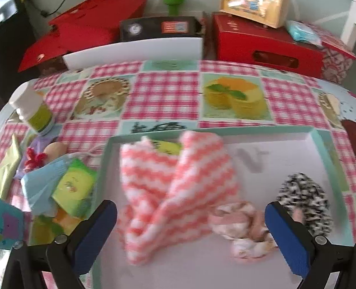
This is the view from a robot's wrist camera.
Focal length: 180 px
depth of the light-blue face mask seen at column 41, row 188 Roughly 7.0 in.
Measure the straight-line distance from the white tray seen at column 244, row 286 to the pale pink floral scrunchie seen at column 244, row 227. Straight line: 2.9 in.
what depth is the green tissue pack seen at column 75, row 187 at Approximately 7.3 in.
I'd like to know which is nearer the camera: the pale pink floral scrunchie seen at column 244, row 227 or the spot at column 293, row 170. The pale pink floral scrunchie seen at column 244, row 227.
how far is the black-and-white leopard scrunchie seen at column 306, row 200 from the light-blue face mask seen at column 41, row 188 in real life Somewhere around 12.4 in.
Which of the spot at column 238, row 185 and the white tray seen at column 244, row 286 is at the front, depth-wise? Should be the white tray seen at column 244, row 286.
